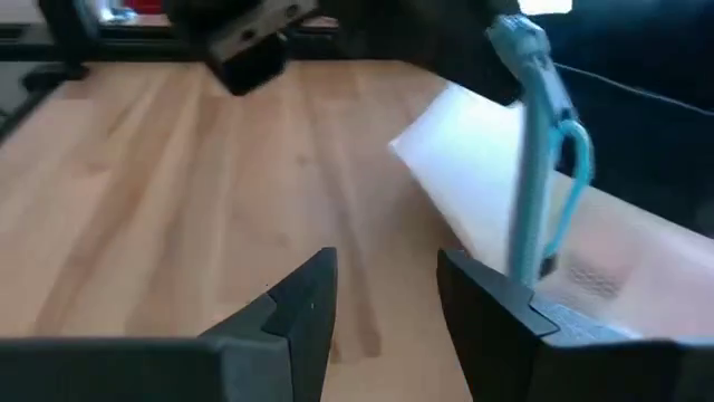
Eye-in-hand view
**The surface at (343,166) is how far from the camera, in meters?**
approximately 0.297 m

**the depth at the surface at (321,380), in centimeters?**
approximately 8.2 cm

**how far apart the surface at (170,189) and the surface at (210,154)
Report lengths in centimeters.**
approximately 4.9 cm

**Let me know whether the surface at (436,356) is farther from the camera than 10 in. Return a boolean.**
false

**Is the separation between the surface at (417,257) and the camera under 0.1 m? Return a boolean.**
false

